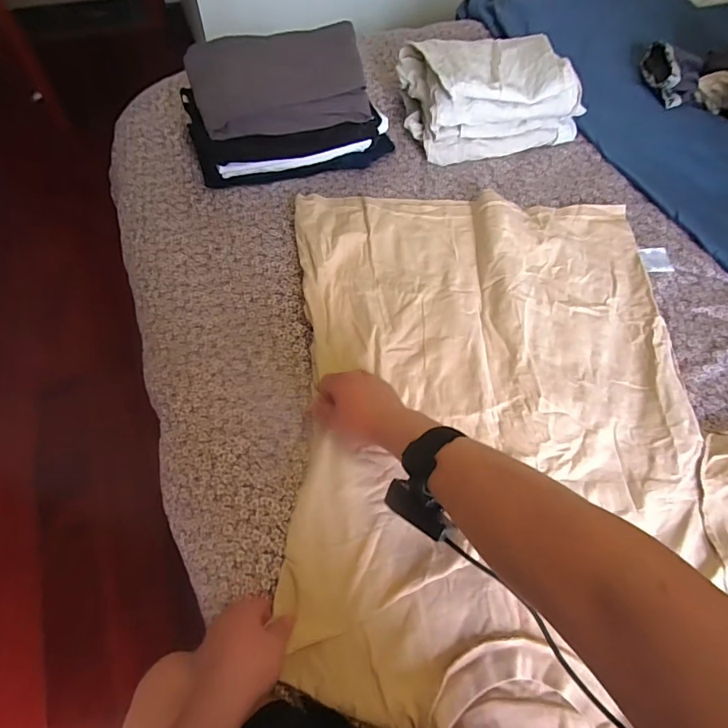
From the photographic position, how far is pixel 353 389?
471 millimetres

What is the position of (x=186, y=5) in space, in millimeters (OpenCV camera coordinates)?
(-693, -1397, 1766)

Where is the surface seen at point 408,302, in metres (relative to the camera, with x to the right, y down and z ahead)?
(0.060, -0.083, 0.618)

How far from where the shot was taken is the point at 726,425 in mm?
564

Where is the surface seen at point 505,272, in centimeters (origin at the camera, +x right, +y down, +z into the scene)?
(19.8, -12.8, 63.6)

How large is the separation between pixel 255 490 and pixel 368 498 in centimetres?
12.7

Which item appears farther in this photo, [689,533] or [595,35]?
[595,35]

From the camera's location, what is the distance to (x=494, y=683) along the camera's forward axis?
41.9 centimetres

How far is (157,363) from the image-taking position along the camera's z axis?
23.49 inches

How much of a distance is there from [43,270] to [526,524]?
1.553 metres

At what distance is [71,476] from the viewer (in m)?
1.058

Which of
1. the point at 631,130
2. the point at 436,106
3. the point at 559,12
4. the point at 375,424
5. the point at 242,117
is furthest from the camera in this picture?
the point at 559,12

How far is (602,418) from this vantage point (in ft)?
1.805

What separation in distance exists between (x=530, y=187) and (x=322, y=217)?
354 mm

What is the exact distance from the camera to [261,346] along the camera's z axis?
23.01 inches

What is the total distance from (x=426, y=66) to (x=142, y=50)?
4.678 ft

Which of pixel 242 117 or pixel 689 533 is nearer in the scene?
pixel 689 533

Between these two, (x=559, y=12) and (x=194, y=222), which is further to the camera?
(x=559, y=12)

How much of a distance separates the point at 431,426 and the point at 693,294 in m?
0.512

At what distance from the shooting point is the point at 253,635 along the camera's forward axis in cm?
39.1

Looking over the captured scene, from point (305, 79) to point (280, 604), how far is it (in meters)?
0.701

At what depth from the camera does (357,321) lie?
60.3cm

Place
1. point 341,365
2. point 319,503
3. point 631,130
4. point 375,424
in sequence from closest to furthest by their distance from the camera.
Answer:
point 375,424 → point 319,503 → point 341,365 → point 631,130
